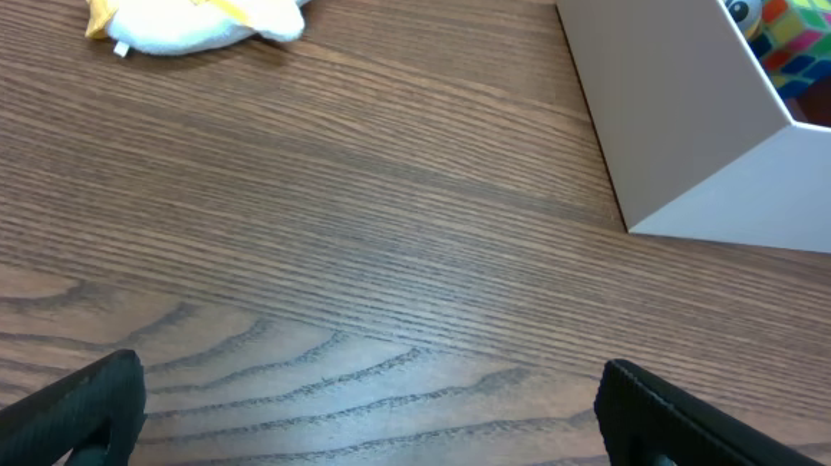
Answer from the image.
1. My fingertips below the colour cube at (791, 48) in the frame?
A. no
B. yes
B.
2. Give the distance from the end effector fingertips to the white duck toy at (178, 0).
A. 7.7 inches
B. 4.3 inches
A.
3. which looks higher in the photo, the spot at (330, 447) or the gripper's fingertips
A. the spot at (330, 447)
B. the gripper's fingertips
B.
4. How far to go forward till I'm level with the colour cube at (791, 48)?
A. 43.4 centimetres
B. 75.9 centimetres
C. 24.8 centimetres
C.
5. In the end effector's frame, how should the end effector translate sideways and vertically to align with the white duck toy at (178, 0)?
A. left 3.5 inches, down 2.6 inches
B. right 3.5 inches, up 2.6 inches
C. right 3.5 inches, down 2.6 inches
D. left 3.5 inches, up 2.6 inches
D.
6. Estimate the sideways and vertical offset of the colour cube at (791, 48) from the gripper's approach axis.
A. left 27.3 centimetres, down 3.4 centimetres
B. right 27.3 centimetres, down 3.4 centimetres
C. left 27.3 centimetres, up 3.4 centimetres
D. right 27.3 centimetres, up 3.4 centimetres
D.
